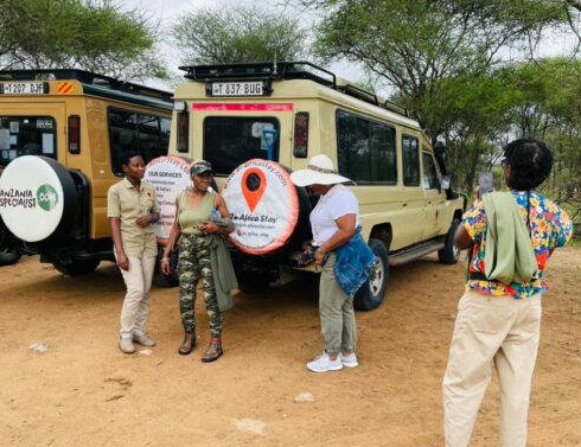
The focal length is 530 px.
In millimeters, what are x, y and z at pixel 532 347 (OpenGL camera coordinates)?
(1186, -609, -2516)

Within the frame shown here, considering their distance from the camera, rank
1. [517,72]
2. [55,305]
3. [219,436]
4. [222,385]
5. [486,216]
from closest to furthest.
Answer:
1. [486,216]
2. [219,436]
3. [222,385]
4. [55,305]
5. [517,72]

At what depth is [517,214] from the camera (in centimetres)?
240

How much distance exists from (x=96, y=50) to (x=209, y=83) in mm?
11815

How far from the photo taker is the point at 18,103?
21.5 feet

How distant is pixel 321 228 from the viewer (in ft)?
13.2

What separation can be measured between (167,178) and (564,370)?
3846 mm

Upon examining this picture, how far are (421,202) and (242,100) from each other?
10.4ft

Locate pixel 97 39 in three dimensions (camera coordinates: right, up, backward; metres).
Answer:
(-5.33, 5.08, -15.03)

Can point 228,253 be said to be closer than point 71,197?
Yes

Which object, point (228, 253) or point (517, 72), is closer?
point (228, 253)

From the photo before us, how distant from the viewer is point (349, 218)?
3.90 m

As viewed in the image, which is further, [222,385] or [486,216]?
[222,385]

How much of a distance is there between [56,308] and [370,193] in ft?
12.3

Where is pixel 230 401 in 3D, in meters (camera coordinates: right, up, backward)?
(-0.41, -1.23, -3.62)

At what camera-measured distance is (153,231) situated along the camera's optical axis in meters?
4.70

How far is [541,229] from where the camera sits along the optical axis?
2.47 metres

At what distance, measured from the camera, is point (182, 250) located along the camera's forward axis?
4327 mm

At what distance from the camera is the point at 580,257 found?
9615 millimetres

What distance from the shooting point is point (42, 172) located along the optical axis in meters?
5.36

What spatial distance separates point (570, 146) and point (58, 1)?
19.1m

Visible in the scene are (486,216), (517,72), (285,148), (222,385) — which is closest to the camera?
(486,216)

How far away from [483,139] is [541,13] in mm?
19203
